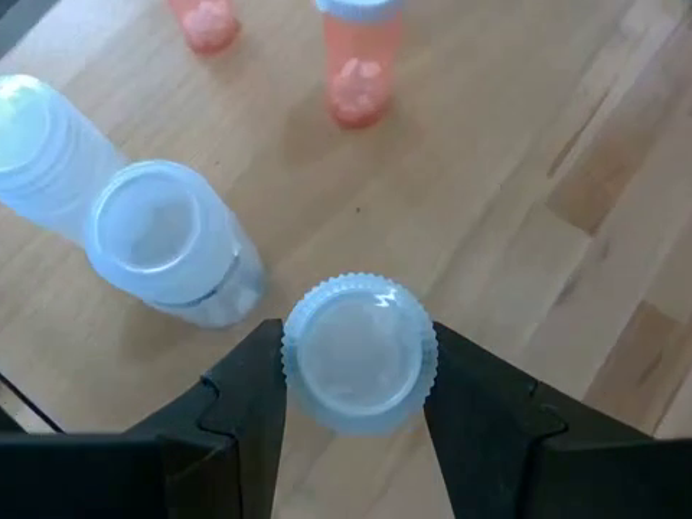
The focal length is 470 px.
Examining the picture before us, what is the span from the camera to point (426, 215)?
16.4 centimetres

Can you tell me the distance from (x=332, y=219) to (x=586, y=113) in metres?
0.263

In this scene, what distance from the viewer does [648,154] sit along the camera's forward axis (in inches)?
13.04

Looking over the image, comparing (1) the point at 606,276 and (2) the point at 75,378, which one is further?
(1) the point at 606,276

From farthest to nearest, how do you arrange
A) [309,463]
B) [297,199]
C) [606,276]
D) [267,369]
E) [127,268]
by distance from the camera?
[606,276] → [297,199] → [309,463] → [127,268] → [267,369]

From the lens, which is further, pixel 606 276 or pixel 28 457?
pixel 606 276

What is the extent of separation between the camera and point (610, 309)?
11.99 inches

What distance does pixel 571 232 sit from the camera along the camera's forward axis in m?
0.317

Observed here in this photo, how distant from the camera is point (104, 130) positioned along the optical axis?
172mm

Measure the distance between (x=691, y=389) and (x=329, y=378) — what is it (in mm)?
296

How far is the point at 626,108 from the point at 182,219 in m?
0.346

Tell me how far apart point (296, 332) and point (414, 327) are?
0.079 ft

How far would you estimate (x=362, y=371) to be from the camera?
0.308ft

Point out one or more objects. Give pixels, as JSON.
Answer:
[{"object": "clear bottle", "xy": [358, 353]}]

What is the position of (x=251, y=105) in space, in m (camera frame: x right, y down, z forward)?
(-0.036, -0.058, 0.175)

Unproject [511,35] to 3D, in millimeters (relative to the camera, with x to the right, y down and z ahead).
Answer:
(63, -86, 183)

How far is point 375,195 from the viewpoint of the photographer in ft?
0.544

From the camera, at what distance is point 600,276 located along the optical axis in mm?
310
